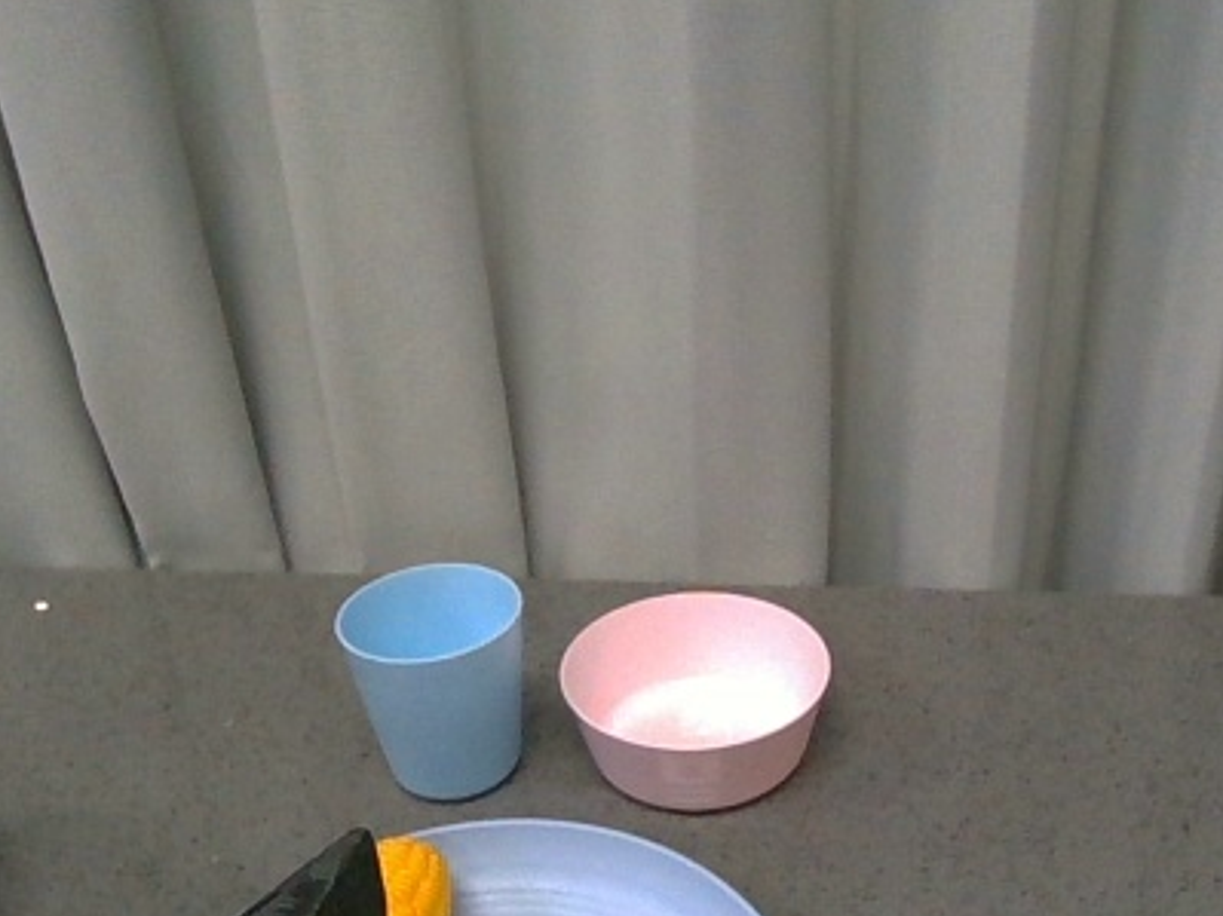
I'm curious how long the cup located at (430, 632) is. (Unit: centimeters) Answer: Around 10.2 cm.
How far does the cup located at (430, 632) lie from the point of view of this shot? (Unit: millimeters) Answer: Around 546 mm.
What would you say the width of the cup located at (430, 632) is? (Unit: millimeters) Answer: Around 65 mm.
